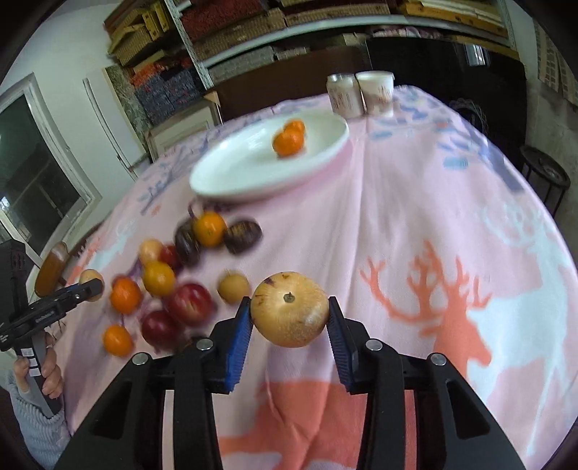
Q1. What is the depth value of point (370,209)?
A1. 20.5 cm

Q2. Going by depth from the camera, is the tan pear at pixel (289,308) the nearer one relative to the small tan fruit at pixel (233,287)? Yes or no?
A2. yes

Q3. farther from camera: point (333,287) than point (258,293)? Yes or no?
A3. yes

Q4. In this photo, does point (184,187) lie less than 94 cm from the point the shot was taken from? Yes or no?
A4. yes

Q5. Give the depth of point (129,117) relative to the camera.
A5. 108.1 cm

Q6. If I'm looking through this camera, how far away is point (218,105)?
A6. 104.1 cm

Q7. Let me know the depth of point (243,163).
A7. 35.1 cm

